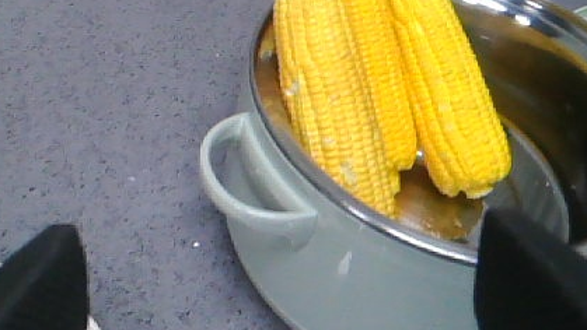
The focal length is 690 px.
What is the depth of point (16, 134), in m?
0.499
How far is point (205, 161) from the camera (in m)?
0.338
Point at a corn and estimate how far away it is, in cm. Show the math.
Location: (461, 137)
Endpoints: (404, 62), (469, 43)
Size in pixels = √((469 − 404)² + (62 − 43)²) = 68 px
Physical size ≈ 4.3 cm
Distance from the camera = focal length × physical size ÷ size in pixels = 690 × 4.3 ÷ 68 = 43.6 cm
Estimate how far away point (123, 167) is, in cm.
49.2
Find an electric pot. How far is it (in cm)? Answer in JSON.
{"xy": [371, 285], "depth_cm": 33.0}
